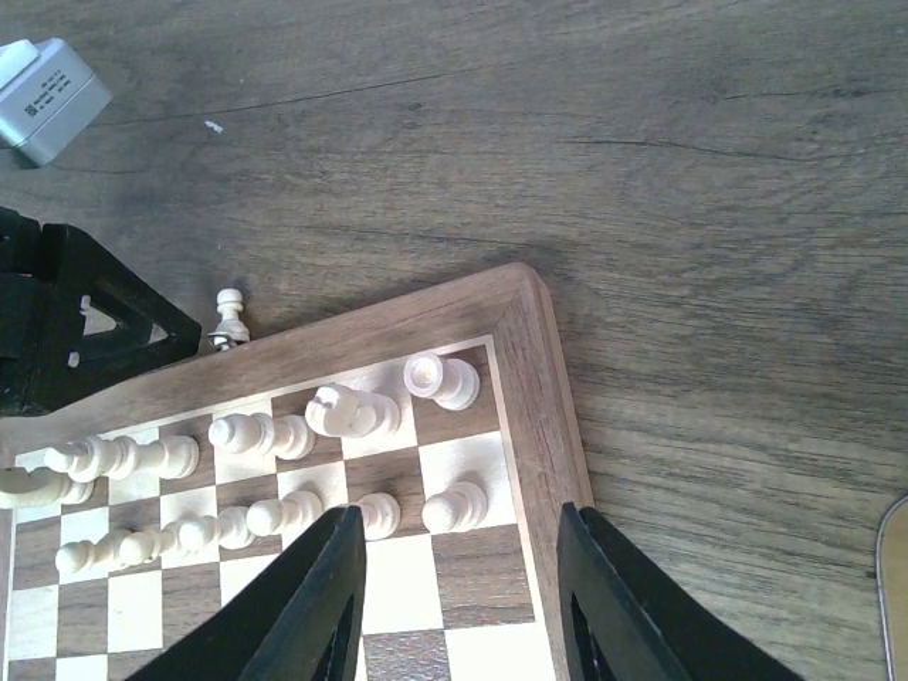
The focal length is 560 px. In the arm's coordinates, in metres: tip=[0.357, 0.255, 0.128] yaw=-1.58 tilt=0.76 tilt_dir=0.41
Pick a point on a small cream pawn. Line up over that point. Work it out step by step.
Small cream pawn: at (458, 510)
Spot straight below the gripper: (559, 512)
Gap right in the image ≈ -0.029 m
Gap up in the image ≈ 0.001 m
Image right, in the arm's axes = (cos(yaw), sin(yaw)) = (cos(-1.58), sin(-1.58)) = (-0.009, -1.000)
Image up, in the arm's axes = (-sin(yaw), cos(yaw)) = (1.000, -0.009)
Move = gap right × image right + gap up × image up = -0.029 × (-0.009, -1.000) + 0.001 × (1.000, -0.009) = (0.001, 0.029) m
Target = tip + move = (0.357, 0.255) + (0.001, 0.029) = (0.358, 0.284) m
Length of the move = √(0.001² + 0.029²) = 0.029 m
Already lined up (within 0.02 m)? 0.029 ≥ 0.02, so no
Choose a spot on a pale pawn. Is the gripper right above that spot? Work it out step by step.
Pale pawn: at (338, 412)
Spot straight below the gripper: (559, 512)
Gap right in the image ≈ -0.063 m
Gap up in the image ≈ 0.030 m
Image right, in the arm's axes = (cos(yaw), sin(yaw)) = (cos(-1.58), sin(-1.58)) = (-0.009, -1.000)
Image up, in the arm's axes = (-sin(yaw), cos(yaw)) = (1.000, -0.009)
Move = gap right × image right + gap up × image up = -0.063 × (-0.009, -1.000) + 0.030 × (1.000, -0.009) = (0.031, 0.063) m
Target = tip + move = (0.357, 0.255) + (0.031, 0.063) = (0.388, 0.318) m
Length of the move = √(0.031² + 0.063²) = 0.070 m
Lined up (within 0.02 m)? 0.070 ≥ 0.02, so no
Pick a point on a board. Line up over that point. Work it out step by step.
Board: at (461, 606)
Spot straight below the gripper: (559, 512)
Gap right in the image ≈ -0.034 m
Gap up in the image ≈ -0.030 m
Image right, in the arm's axes = (cos(yaw), sin(yaw)) = (cos(-1.58), sin(-1.58)) = (-0.009, -1.000)
Image up, in the arm's axes = (-sin(yaw), cos(yaw)) = (1.000, -0.009)
Move = gap right × image right + gap up × image up = -0.034 × (-0.009, -1.000) + (-0.030) × (1.000, -0.009) = (-0.030, 0.034) m
Target = tip + move = (0.357, 0.255) + (-0.030, 0.034) = (0.327, 0.289) m
Length of the move = √((-0.030)² + 0.034²) = 0.045 m
Already lined up (within 0.02 m)? 0.045 ≥ 0.02, so no
